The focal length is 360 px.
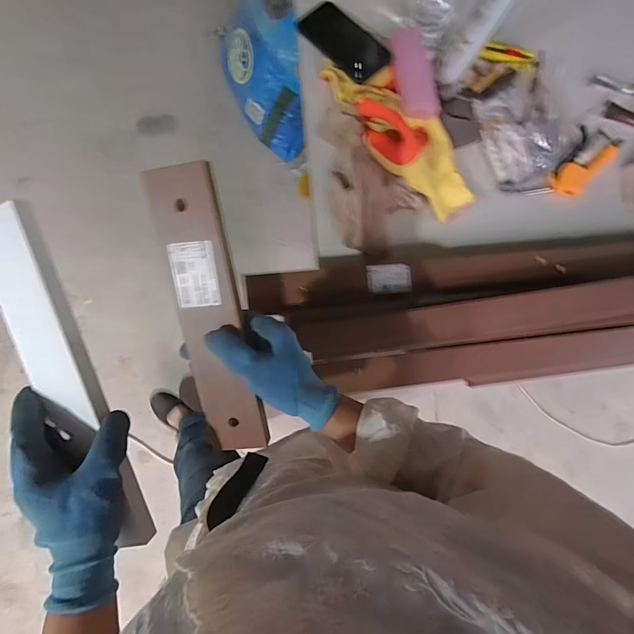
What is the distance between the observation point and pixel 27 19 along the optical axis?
1498 millimetres

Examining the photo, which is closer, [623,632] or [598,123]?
[623,632]

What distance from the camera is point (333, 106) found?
1.974 feet

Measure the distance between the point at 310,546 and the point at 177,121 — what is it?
164.5cm

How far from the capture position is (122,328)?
1396 mm

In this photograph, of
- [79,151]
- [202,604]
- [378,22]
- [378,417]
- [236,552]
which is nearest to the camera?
[202,604]

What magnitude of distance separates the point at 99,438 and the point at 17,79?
77.56 inches

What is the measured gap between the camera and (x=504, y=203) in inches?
26.10

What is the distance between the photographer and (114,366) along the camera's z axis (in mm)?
1364

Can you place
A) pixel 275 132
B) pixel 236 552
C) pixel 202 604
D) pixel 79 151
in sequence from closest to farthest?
pixel 202 604 → pixel 236 552 → pixel 275 132 → pixel 79 151

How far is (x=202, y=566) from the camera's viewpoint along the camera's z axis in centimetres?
25.8

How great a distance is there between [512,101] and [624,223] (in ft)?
1.130

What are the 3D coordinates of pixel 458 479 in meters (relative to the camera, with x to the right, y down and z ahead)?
(0.131, 0.150, 0.335)

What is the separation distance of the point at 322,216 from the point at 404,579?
1.691 feet

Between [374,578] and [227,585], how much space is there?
98 mm

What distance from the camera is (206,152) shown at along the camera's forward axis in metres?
1.505

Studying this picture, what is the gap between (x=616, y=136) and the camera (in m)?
0.678

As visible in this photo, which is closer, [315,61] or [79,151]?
[315,61]

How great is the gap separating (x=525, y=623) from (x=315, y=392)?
23.0cm

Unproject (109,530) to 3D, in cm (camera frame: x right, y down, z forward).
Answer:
(-18.1, 18.6, 31.6)

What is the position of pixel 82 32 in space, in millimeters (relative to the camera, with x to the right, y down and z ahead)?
(-1014, -1228, 1567)

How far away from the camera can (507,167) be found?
2.075 ft

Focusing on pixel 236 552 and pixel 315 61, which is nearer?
pixel 236 552
